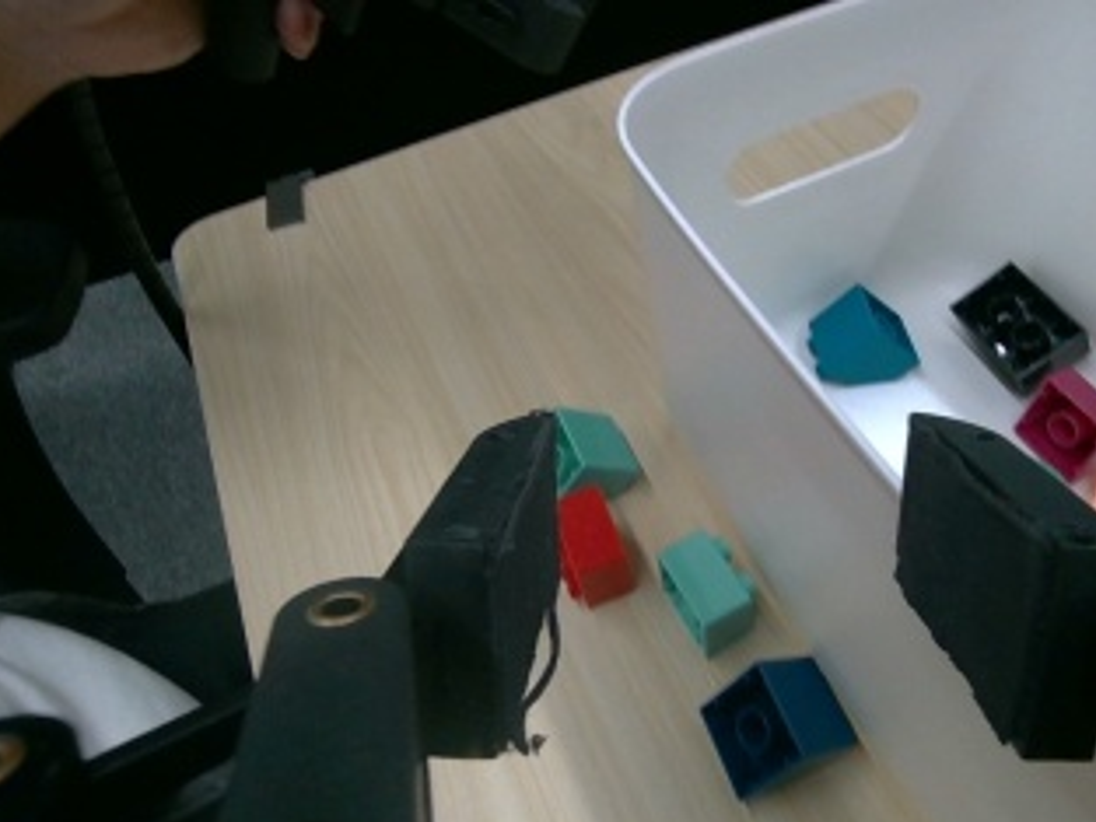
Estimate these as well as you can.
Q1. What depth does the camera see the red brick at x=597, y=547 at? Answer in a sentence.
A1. The red brick at x=597, y=547 appears at a camera distance of 26.4 cm.

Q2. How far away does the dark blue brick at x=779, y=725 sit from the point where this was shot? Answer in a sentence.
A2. The camera is separated from the dark blue brick at x=779, y=725 by 23.4 cm.

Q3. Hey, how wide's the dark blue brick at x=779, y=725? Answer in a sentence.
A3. Edge to edge, the dark blue brick at x=779, y=725 spans 4.0 cm.

